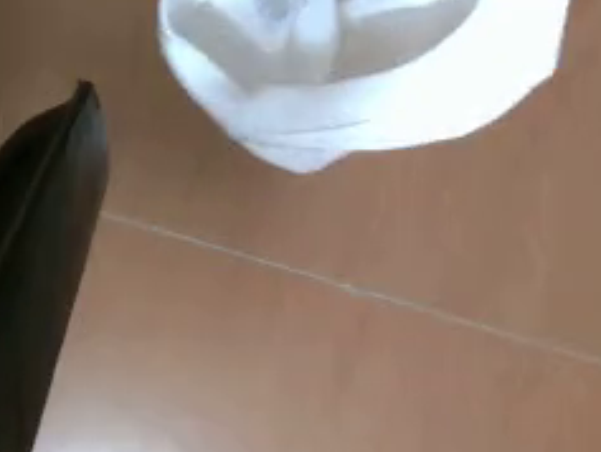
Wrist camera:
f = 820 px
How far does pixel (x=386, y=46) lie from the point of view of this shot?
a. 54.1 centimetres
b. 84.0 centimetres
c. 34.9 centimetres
c
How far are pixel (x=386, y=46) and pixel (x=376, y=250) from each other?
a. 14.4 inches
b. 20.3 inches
a
